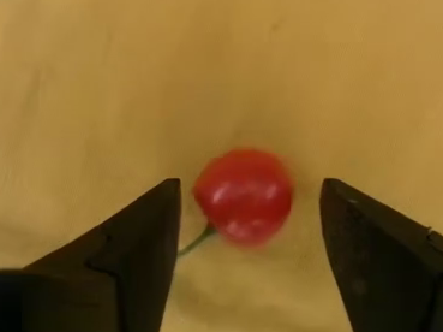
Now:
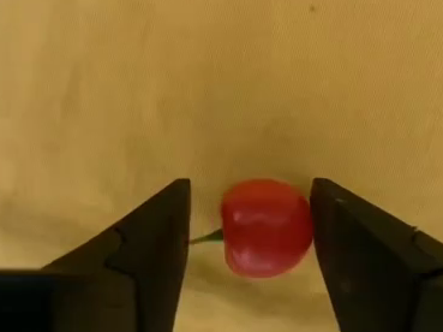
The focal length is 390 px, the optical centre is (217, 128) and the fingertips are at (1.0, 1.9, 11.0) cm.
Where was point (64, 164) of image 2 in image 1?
[19, 165]
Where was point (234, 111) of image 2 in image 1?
[202, 115]
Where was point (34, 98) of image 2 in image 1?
out of view
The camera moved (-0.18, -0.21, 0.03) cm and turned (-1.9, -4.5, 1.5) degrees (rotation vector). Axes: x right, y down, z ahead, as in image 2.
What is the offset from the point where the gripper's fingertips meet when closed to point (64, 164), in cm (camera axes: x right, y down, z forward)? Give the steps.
In image 1: (19, 165)
Lens distortion: small
With the camera's turn undone = (19, 165) rotated by (1.9, 4.5, -1.5) degrees = (57, 155)
Parallax in y = 155 - 164 = -9 px, too small to triangulate
Depth ≈ 11.9 cm
Right of the camera = (x - centre x) * depth / focal length = (64 - 217) * 11.9 / 390 = -4.7 cm
Down from the camera = (y - centre y) * depth / focal length = (164 - 128) * 11.9 / 390 = 1.1 cm
Offset = (right, down, depth) - fingertips = (-4.7, 1.1, 11.9) - (1.0, 1.9, 11.0) = (-5.7, -0.8, 0.9) cm
Is that point where the fingertips would close? no
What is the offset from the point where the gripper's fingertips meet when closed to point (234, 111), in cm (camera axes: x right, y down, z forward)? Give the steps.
In image 1: (202, 115)
Lens distortion: small
With the camera's turn undone = (202, 115) rotated by (1.9, 4.5, -1.5) degrees = (232, 102)
Parallax in y = 102 - 111 = -9 px, too small to triangulate
Depth ≈ 11.3 cm
Right of the camera = (x - centre x) * depth / focal length = (234 - 217) * 11.3 / 390 = 0.5 cm
Down from the camera = (y - centre y) * depth / focal length = (111 - 128) * 11.3 / 390 = -0.5 cm
Offset = (right, down, depth) - fingertips = (0.5, -0.5, 11.3) - (1.0, 1.9, 11.0) = (-0.5, -2.4, 0.3) cm
Is that point where the fingertips would close? no
